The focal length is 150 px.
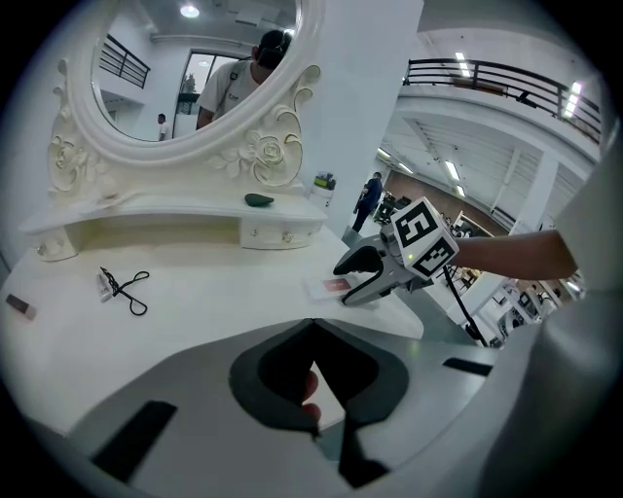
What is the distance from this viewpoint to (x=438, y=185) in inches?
140.48

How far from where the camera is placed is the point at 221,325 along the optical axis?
0.503ft

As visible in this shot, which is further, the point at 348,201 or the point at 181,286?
the point at 348,201

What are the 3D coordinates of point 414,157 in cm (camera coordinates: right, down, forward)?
(303.4, -270.7, 340.2)

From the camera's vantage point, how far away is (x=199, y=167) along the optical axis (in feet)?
0.78

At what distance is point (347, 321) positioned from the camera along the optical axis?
213mm

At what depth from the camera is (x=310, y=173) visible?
38.2 cm

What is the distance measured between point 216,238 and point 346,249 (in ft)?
1.08

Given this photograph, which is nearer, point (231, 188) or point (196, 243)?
point (196, 243)

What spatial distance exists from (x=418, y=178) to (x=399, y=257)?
18.025 feet

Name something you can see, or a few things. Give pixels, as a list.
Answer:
- eyelash curler [120,289]
- ornate mirror [186,78]

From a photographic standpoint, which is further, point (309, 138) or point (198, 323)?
point (309, 138)

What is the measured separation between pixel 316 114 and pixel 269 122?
127 millimetres

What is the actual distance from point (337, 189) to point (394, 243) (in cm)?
33.5

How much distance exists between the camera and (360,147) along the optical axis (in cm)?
41.8

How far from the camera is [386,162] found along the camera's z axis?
3.99 m

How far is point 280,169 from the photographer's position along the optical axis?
32.1cm

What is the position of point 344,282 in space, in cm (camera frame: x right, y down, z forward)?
(6.6, 6.8, 28.7)
